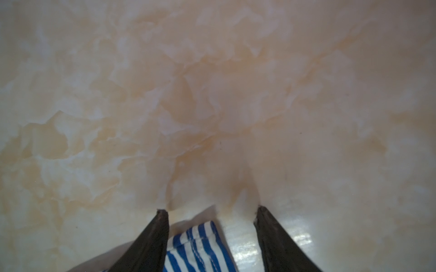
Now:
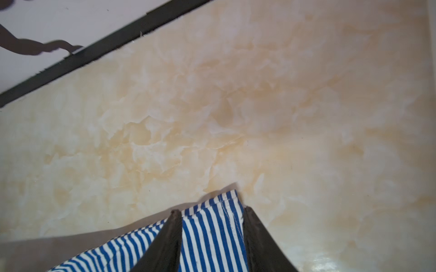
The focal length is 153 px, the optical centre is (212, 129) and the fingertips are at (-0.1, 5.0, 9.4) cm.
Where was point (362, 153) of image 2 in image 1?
[385, 150]
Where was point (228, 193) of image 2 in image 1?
[200, 228]
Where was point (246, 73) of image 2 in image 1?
[212, 32]
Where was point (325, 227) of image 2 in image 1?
[331, 256]
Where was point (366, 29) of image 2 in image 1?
out of view
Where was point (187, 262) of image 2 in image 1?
out of view
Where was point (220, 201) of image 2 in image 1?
[189, 240]
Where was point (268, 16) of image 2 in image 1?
out of view
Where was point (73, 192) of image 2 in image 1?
out of view
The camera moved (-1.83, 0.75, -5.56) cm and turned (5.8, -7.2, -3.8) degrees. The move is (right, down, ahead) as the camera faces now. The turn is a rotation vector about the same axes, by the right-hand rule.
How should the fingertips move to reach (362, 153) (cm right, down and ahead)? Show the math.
Match in image 1: (385, 150)
Lens distortion: small
Without the rotation = (385, 150) rotated by (-5.8, 7.2, 3.8) degrees = (439, 186)
Parallax in x = 439 - 362 = 77 px
Pixels from centre = 439 - 212 = 227 px
Depth = (focal length * move right - pixels from centre * move ahead) / parallax = (153 * (-1.83) - 227 * (-5.56)) / 77 = (-279.99 - (-1262.12)) / 77 = 982.13 / 77 = 12.8 cm
Right of the camera ~ 12.7 cm
Down from the camera ~ 1.8 cm
Offset = (right, down, depth) - fingertips = (12.7, 1.8, 12.8) - (-0.1, 5.0, 9.4) = (12.8, -3.2, 3.4) cm
Between the fingers? no
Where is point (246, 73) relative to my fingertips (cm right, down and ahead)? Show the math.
Match in image 1: (212, 32)
Lens distortion: small
Without the rotation = (212, 32) rotated by (-5.8, 7.2, 3.8) degrees = (236, 52)
Parallax in y = 52 - 73 = -21 px
Pixels from centre = 52 - 129 = -77 px
Depth = (focal length * move down - pixels from centre * move ahead) / parallax = (153 * 0.75 - (-77) * (-5.56)) / (-21) = (114.75 - 428.12) / (-21) = -313.37 / (-21) = 14.9 cm
Right of the camera ~ 3.3 cm
Down from the camera ~ -5.1 cm
Offset = (right, down, depth) - fingertips = (3.3, -5.1, 14.9) - (-0.1, 5.0, 9.4) = (3.4, -10.1, 5.5) cm
Between the fingers? no
